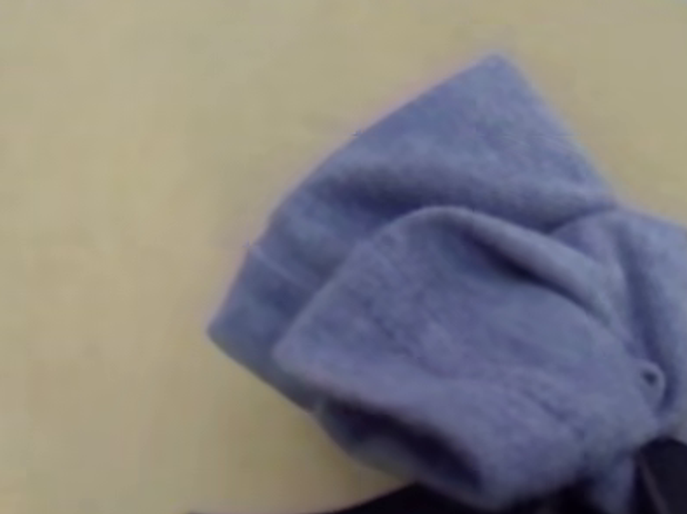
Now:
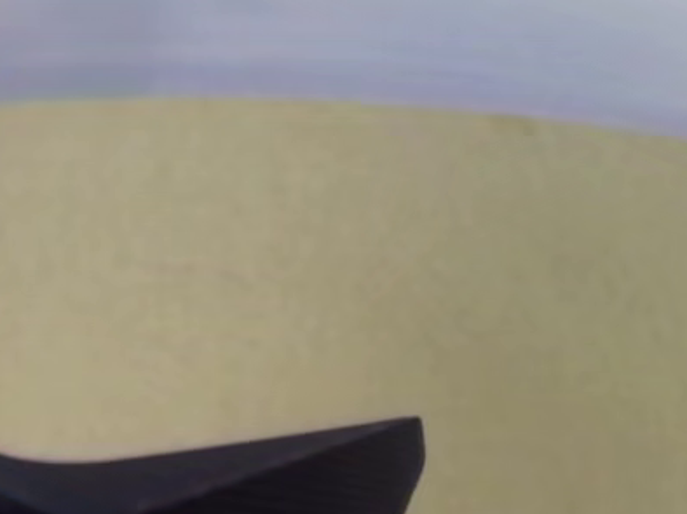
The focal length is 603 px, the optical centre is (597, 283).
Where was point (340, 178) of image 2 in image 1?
[529, 36]
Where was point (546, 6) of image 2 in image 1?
out of view
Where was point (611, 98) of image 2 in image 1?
out of view
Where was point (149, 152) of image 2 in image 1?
out of view
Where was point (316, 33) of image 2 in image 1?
out of view
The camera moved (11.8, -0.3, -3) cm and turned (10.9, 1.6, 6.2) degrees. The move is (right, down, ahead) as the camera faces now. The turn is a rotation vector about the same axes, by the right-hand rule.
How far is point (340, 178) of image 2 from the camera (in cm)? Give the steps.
Same point in image 1: (529, 36)
Lens distortion: too large to triangulate
Estimated depth ≈ 39.6 cm
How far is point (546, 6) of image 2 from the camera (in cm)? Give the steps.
Same point in image 1: out of view, so can't triangulate
Estimated depth ≈ 54.6 cm
